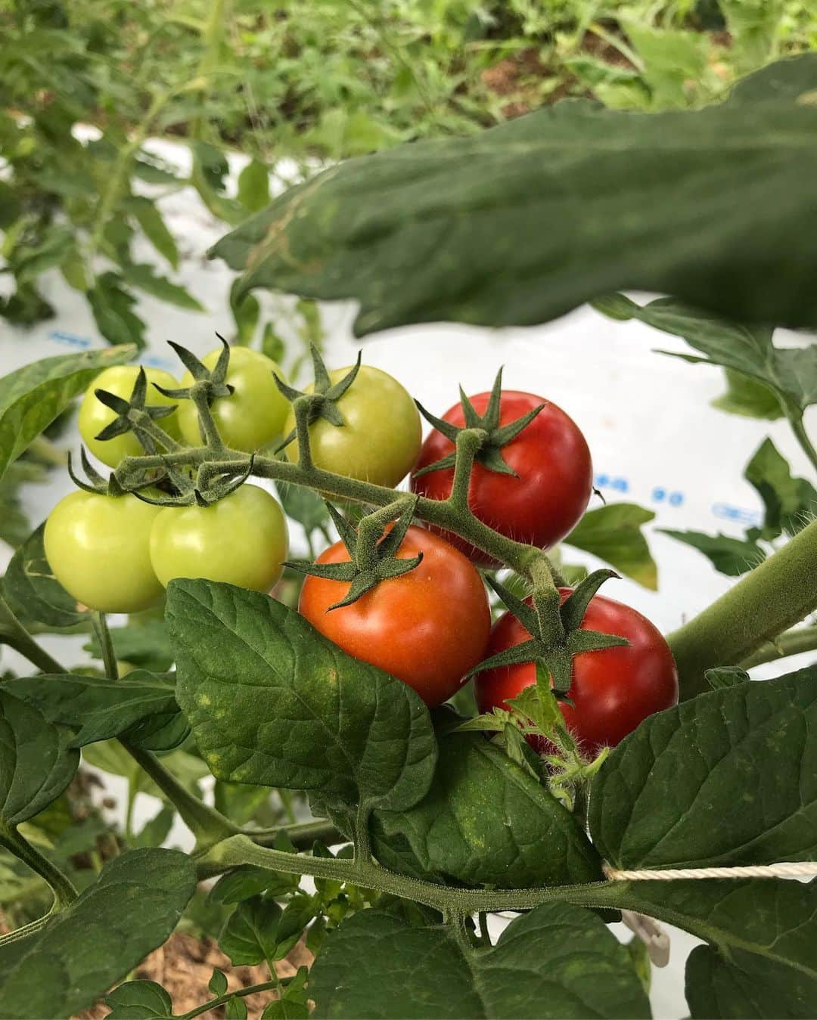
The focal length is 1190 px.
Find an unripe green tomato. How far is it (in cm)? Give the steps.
Position in the image: (222, 541)
Edges: (150, 547), (286, 534)
Size in the image = sqrt((286 - 150)^2 + (547 - 534)^2) = 137 px
Actual size: about 4.2 cm
Depth = focal length * actual size / size in the image = 1190 * 4.2 / 137 = 36.5 cm
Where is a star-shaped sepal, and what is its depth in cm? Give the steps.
Position in the image: (551, 636)
Edges: (471, 672), (616, 576)
Size in the image = sqrt((616 - 471)^2 + (672 - 576)^2) = 174 px
Actual size: about 5.0 cm
Depth = focal length * actual size / size in the image = 1190 * 5.0 / 174 = 34.2 cm
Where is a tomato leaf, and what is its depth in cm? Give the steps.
Position in the image: (293, 702)
Edges: (166, 618), (425, 789)
Size in the image = sqrt((425 - 166)^2 + (789 - 618)^2) = 310 px
Actual size: about 8.6 cm
Depth = focal length * actual size / size in the image = 1190 * 8.6 / 310 = 33.0 cm
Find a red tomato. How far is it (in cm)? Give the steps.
Position in the image: (594, 674)
Edges: (480, 674), (676, 675)
Size in the image = sqrt((676 - 480)^2 + (675 - 674)^2) = 196 px
Actual size: about 5.9 cm
Depth = focal length * actual size / size in the image = 1190 * 5.9 / 196 = 35.8 cm
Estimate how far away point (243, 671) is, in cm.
32.3
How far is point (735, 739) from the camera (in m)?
0.316
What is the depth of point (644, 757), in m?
0.319
